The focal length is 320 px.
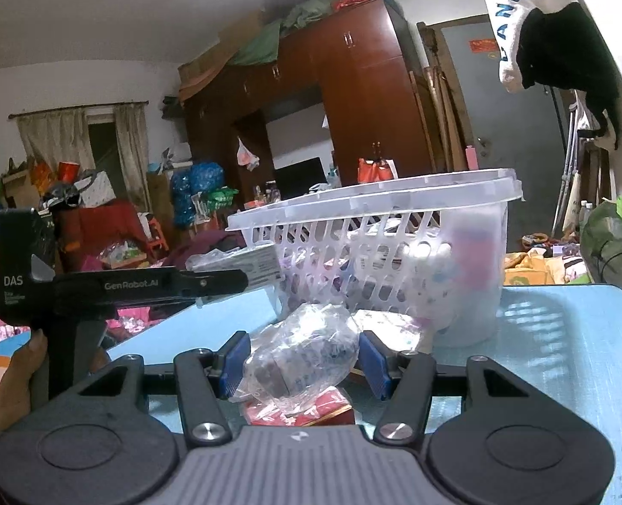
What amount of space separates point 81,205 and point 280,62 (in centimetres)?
234.3

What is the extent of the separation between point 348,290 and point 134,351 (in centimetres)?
27.5

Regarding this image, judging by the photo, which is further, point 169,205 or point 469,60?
point 169,205

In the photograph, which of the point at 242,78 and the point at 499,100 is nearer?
the point at 499,100

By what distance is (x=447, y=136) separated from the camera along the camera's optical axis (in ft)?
7.552

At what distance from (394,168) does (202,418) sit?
241.8cm

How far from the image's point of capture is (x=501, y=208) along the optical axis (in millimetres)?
196

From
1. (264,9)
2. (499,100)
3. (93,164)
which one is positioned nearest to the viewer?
(499,100)

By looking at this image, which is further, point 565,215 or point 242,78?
point 242,78

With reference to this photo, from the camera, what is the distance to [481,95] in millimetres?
2007

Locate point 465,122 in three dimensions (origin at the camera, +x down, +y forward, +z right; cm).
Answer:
(-105.3, 221.7, 124.7)

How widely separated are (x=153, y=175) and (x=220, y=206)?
112.7cm

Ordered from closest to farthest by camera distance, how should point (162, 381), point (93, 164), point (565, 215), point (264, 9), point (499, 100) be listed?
point (162, 381) < point (565, 215) < point (499, 100) < point (264, 9) < point (93, 164)

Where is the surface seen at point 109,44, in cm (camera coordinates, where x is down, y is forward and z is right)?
(-255.9, 266.9, -240.9)

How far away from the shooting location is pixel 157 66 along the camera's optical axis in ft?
11.539

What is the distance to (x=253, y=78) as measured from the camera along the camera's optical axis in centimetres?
279.8

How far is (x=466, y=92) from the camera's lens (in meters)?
2.064

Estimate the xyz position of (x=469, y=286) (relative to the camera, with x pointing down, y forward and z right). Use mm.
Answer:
(24, 214, 116)

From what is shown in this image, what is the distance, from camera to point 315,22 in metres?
2.258

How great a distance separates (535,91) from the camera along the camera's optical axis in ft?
5.770

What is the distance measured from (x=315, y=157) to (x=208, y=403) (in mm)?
3354

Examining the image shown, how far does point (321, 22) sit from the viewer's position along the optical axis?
2224 millimetres

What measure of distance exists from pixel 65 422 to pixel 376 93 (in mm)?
2568
